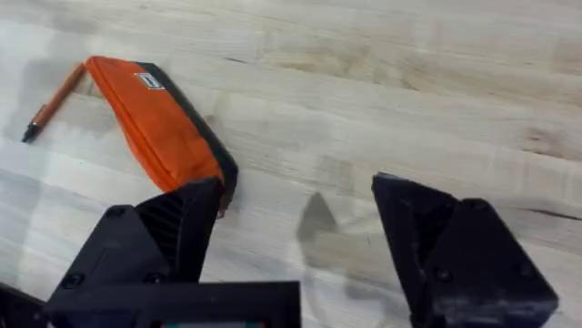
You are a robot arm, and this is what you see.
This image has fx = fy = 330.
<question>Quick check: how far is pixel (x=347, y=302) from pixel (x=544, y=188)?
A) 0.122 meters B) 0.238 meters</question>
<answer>B)</answer>
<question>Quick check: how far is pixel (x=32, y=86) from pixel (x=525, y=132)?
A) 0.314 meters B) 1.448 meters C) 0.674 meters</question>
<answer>C)</answer>
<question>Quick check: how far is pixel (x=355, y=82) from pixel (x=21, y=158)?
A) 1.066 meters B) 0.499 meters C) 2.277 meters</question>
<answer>B)</answer>
